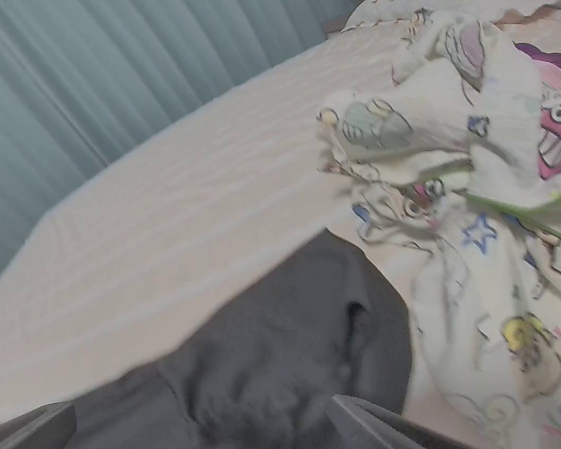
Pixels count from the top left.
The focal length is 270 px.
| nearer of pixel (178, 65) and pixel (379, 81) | pixel (379, 81) |
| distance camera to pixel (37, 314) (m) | 0.327 |
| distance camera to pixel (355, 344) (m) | 0.152 |
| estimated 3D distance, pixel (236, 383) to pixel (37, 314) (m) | 0.422 |
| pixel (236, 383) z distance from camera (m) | 0.152 |
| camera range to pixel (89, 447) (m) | 0.136 |
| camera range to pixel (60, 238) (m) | 0.581 |
